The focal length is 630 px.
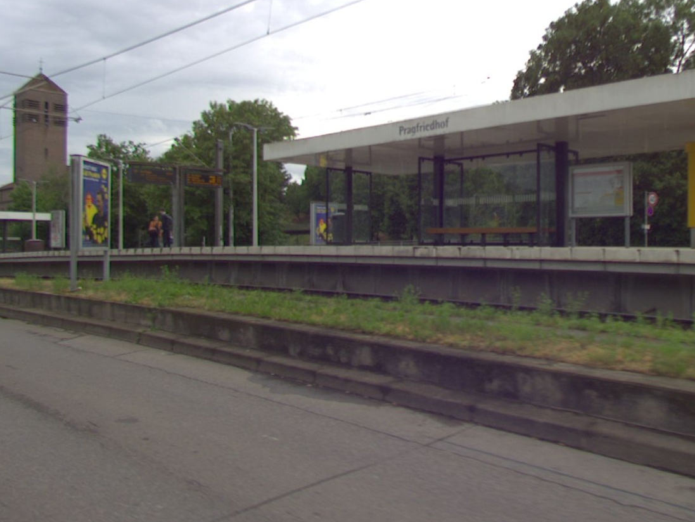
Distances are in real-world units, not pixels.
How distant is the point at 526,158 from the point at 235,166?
42.2 metres

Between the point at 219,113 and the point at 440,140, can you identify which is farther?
the point at 219,113

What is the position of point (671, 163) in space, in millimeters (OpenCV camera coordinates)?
(15423, -4486, 28153)

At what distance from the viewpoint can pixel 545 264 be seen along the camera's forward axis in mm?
10616

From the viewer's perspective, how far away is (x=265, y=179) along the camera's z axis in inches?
2214

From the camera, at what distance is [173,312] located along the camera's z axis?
31.2 feet

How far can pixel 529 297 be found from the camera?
37.9 ft

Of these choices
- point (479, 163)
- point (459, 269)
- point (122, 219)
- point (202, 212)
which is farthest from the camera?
point (122, 219)

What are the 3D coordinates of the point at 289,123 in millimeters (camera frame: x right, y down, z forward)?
(-5151, -12317, 59080)

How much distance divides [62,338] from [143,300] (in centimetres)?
124

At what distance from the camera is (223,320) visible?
8.54 m

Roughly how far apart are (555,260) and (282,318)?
499 cm

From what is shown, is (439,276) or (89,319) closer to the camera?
(89,319)

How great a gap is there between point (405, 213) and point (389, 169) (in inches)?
2053

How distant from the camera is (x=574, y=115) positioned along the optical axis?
10.6 metres

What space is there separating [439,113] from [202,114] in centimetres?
5057

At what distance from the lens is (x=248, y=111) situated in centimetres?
5871

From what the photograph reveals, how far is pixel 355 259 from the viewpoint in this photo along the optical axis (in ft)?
46.7

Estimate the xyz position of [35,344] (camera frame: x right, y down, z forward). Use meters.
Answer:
(-4.54, 1.18, 10.16)

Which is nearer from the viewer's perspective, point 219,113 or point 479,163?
point 479,163

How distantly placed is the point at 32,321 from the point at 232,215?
46.4 meters

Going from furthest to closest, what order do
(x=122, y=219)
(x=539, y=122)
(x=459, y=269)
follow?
(x=122, y=219) > (x=459, y=269) > (x=539, y=122)

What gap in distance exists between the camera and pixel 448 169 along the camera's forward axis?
628 inches
